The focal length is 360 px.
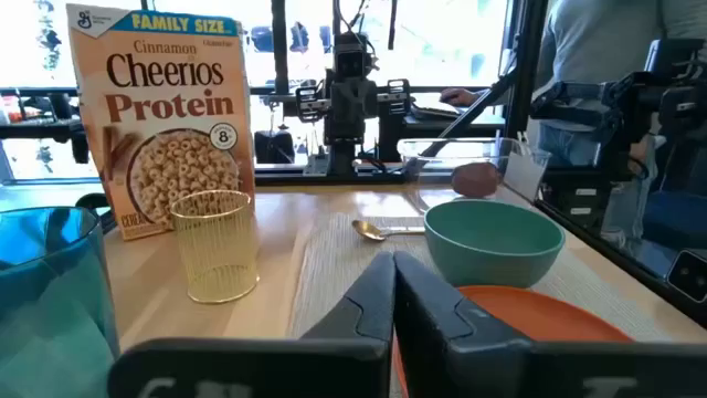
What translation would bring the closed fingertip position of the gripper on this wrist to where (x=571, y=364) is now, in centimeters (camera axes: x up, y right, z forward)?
(0.3, 1.1, -7.4)

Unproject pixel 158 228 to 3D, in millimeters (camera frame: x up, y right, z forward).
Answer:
(-39, -307, 550)

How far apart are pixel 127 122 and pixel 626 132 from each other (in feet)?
3.085

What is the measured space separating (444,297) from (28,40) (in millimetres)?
3978

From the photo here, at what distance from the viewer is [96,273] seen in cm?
19.1

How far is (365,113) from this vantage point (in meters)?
0.568

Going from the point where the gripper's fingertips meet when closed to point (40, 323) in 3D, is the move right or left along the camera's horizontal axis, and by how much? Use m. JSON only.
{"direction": "left", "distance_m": 0.156}

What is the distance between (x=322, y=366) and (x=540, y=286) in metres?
0.448

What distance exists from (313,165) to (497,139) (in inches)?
15.60

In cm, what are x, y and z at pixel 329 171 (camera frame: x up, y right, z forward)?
(6.7, -5.8, 77.1)

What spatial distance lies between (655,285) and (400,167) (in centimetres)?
50.1

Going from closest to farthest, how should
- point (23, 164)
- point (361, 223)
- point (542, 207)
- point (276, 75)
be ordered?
1. point (361, 223)
2. point (542, 207)
3. point (276, 75)
4. point (23, 164)

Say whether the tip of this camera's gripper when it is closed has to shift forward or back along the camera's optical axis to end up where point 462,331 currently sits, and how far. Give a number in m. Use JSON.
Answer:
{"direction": "back", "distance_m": 0.049}

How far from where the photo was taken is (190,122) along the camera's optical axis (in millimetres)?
541

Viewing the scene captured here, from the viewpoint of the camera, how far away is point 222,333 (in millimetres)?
340

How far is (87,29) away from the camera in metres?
0.435

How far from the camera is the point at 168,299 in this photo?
39.1cm

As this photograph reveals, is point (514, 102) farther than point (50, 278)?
Yes

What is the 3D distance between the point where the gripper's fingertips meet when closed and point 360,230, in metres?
0.403

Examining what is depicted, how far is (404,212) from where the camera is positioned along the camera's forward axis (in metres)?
0.620

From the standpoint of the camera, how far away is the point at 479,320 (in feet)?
0.213

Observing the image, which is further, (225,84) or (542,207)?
(542,207)

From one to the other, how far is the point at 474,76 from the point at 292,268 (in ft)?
11.347

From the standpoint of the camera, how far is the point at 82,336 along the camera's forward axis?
0.184 m

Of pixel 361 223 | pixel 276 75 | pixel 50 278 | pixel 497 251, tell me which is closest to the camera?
pixel 50 278

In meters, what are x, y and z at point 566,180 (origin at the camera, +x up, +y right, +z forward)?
(0.048, 0.458, 0.776)
